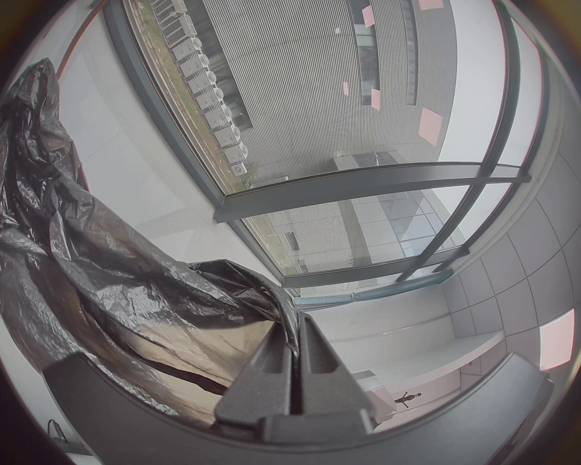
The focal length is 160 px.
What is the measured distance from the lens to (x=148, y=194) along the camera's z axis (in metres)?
0.483

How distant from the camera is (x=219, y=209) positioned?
0.972 meters

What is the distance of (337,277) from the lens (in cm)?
205.8

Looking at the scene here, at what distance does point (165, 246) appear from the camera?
55.4 centimetres

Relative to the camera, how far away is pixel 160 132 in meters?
0.501
